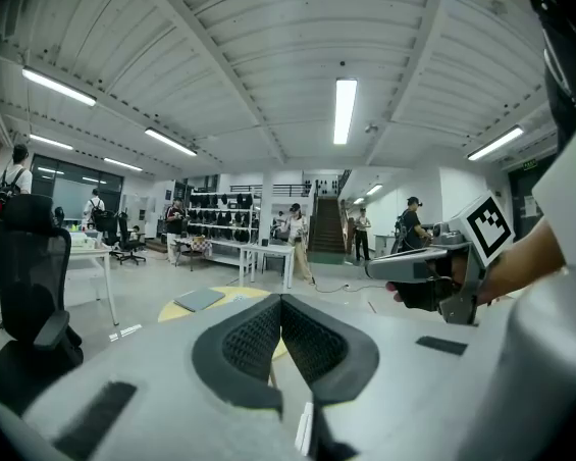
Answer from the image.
Euclidean the spot at pixel x=342, y=292–the table at x=180, y=309 (feet) = 9.1
the table at x=180, y=309 distance from viewpoint (feet) = 1.8
Euclidean distance the spot at pixel x=331, y=157 to the spot at pixel x=388, y=158 (feet) = 4.7
distance from camera to the spot at pixel x=374, y=161 (feet) = 10.9
extra depth of the spot at pixel x=388, y=158 over the spot at pixel x=342, y=292 (feet) = 1.5
the spot at pixel x=204, y=91 distance to camera (feet) = 4.9
the spot at pixel x=298, y=186 depth from viewpoint (feet) = 17.0
the spot at pixel x=331, y=157 depth value (feet) = 11.7
